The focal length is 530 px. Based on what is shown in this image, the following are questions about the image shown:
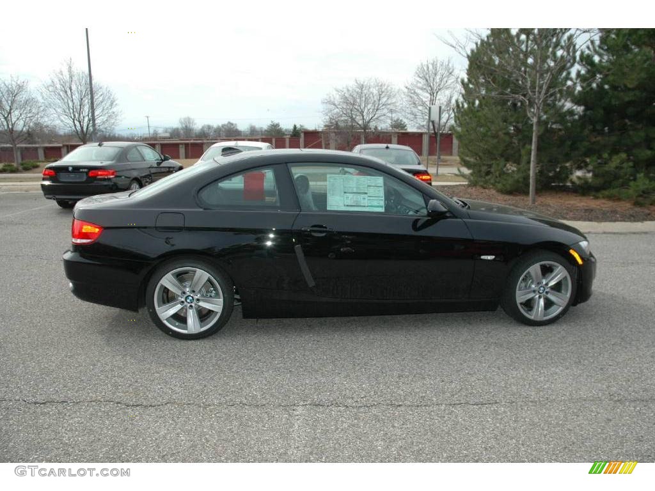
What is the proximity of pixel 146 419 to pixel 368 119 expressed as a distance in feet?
158

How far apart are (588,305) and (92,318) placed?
15.6 feet

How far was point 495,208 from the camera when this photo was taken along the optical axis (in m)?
5.04

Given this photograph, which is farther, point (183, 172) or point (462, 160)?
point (462, 160)

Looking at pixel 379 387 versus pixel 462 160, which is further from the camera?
pixel 462 160

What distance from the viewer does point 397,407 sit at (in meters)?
3.28

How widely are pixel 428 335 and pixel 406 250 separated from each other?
74 cm

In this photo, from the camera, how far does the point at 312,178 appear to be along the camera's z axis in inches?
177

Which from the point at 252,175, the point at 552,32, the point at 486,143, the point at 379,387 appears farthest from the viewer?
the point at 486,143

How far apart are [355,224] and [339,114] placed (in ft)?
146

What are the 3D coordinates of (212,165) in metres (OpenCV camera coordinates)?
(-0.98, -0.68, 4.55)

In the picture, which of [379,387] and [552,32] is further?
[552,32]

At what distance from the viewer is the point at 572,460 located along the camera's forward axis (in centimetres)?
276

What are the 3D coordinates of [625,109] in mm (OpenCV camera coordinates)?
(6941, -3177, 12438)

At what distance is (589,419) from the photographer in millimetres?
3148

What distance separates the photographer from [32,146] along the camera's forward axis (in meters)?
54.0

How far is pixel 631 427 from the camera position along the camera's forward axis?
121 inches

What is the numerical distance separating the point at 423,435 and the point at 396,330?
1667mm

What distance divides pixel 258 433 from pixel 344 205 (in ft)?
6.81

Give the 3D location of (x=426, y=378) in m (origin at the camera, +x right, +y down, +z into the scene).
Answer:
(0.69, 0.92, 3.68)

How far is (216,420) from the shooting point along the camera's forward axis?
10.2 feet

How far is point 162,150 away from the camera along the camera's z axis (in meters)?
56.2

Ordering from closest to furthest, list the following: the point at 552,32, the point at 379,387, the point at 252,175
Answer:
the point at 379,387 < the point at 252,175 < the point at 552,32
